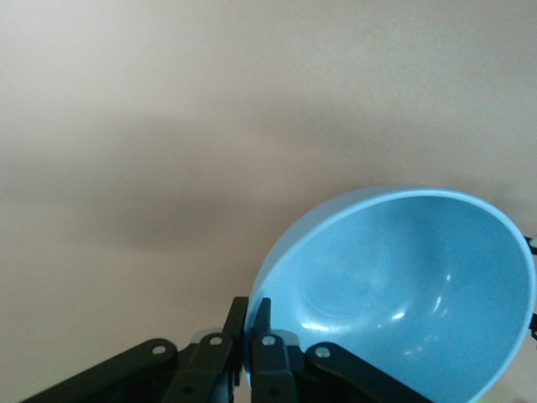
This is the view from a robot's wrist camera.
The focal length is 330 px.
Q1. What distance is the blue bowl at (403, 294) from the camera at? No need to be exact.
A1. Approximately 19 cm

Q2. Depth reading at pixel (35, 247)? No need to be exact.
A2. Approximately 32 cm

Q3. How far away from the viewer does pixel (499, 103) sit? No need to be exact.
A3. Approximately 38 cm

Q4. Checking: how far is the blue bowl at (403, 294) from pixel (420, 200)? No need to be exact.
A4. Approximately 6 cm

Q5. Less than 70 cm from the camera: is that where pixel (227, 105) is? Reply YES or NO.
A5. YES

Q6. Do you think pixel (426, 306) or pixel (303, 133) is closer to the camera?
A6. Pixel (426, 306)

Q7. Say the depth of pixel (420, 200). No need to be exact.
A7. Approximately 16 cm

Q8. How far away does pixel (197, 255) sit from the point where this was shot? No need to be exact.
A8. Approximately 37 cm

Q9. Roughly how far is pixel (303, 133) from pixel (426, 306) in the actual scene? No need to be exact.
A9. Approximately 21 cm

